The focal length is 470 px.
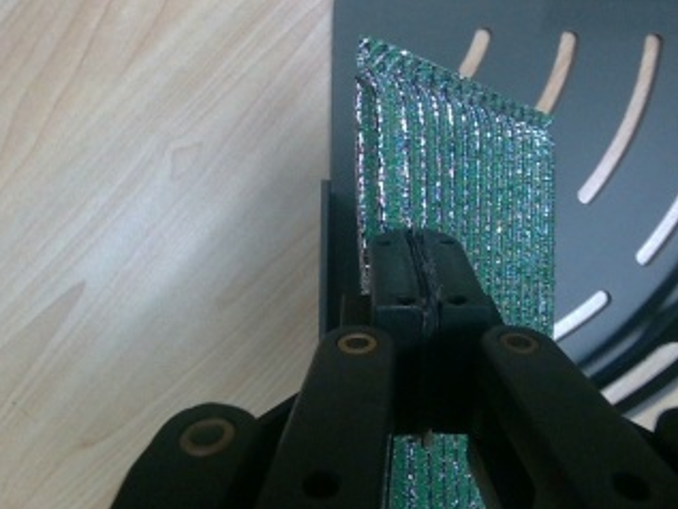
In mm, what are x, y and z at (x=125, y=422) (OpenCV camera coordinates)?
(-98, 78, 220)

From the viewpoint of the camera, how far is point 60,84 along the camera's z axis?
0.727 feet

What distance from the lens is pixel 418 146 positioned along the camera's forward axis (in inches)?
5.49

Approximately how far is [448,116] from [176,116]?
0.13 meters

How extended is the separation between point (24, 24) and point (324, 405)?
9.83 inches

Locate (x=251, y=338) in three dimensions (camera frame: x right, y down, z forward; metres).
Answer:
(-0.040, 0.039, 0.218)

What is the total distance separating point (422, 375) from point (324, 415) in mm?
30

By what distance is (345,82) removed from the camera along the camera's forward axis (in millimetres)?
216

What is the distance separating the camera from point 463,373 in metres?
0.08

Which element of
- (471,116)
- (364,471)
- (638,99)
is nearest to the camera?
(364,471)

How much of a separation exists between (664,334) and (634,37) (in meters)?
0.14

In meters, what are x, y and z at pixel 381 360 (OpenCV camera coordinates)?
(0.007, 0.016, 0.070)

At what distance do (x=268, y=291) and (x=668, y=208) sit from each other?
0.19 metres

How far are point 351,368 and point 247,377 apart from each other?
6.33 inches

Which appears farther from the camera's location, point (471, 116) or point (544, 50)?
point (544, 50)

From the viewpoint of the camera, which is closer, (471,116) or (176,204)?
(471,116)

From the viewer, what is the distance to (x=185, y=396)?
0.22m

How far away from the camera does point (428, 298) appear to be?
3.38 inches

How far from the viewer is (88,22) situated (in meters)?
0.22

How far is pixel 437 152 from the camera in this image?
0.480ft

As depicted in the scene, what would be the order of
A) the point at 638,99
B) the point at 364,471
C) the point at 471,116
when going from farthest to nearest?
the point at 638,99, the point at 471,116, the point at 364,471

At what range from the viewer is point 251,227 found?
0.22 meters
